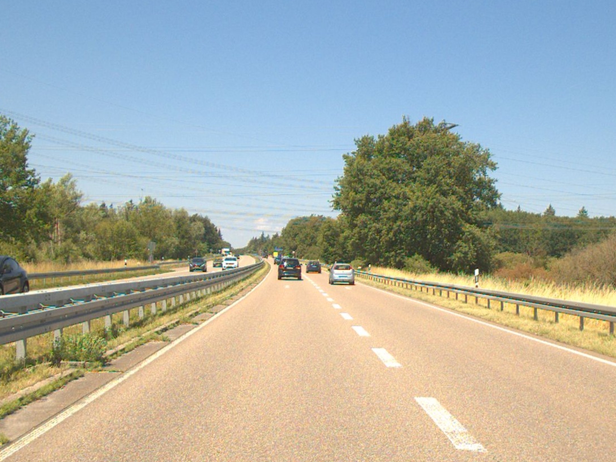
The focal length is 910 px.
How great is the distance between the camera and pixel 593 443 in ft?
25.5

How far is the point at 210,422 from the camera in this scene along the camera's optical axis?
28.4 ft

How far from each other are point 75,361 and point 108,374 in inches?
38.0

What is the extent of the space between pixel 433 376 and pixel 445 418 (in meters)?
3.42

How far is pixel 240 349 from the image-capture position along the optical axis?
1598 cm

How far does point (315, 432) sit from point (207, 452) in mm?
1216

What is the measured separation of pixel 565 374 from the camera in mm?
12696

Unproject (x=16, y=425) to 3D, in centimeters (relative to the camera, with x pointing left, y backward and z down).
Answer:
(273, -862, 174)

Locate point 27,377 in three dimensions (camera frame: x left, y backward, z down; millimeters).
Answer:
(3386, -11129, 1690)

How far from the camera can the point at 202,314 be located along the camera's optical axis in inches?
1052

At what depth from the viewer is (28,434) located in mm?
8202

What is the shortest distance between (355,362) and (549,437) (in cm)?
620

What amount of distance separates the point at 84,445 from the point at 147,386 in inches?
146

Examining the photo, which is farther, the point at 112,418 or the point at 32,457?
the point at 112,418

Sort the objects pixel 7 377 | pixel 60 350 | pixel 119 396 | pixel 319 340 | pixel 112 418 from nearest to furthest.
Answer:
pixel 112 418, pixel 119 396, pixel 7 377, pixel 60 350, pixel 319 340

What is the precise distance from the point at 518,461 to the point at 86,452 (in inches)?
136

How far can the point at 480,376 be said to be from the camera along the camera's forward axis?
12388 mm

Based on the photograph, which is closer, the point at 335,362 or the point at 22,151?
the point at 335,362

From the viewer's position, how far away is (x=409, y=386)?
11.3 m

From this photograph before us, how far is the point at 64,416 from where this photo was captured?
9006 mm

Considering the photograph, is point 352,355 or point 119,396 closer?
point 119,396

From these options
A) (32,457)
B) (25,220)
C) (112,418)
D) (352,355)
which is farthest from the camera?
(25,220)

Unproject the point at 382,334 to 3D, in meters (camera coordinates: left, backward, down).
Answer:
(-1.64, -19.89, 2.16)
